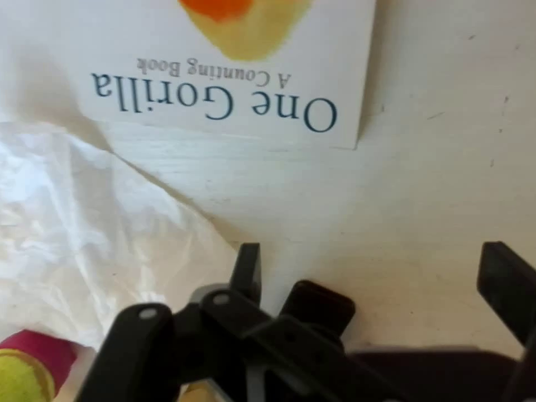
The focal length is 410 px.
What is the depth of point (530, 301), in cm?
12.7
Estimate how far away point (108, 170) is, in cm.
26.2
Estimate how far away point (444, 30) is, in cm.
20.7
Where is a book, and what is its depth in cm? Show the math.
Position in the image: (229, 67)
Edges: (65, 46), (365, 74)
Size in the image = sqrt((365 - 65)^2 + (74 - 46)^2) = 301 px
Physical size: about 16.6 cm
Distance = focal length * physical size / size in the image = 410 * 16.6 / 301 = 22.6 cm
